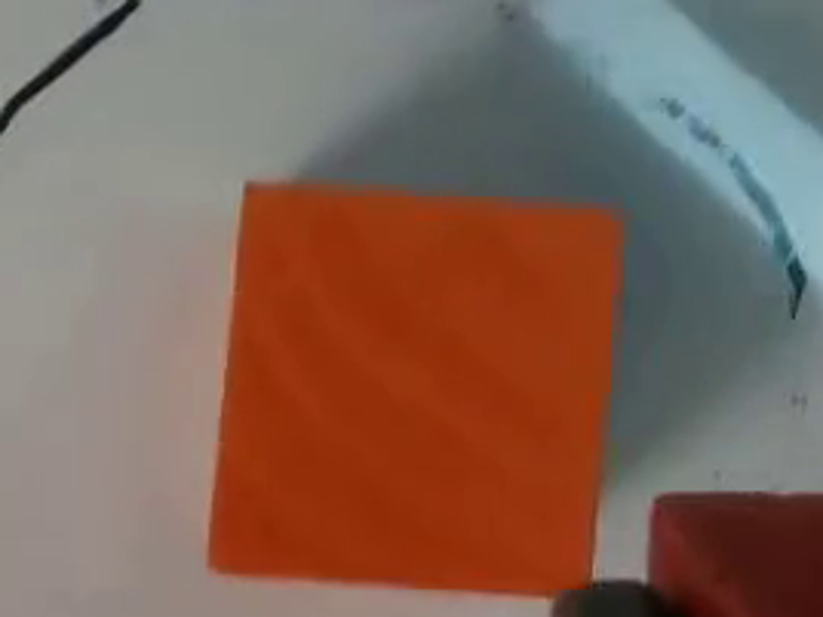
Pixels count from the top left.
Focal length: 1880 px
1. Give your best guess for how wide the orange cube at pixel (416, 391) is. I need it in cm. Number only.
4.6
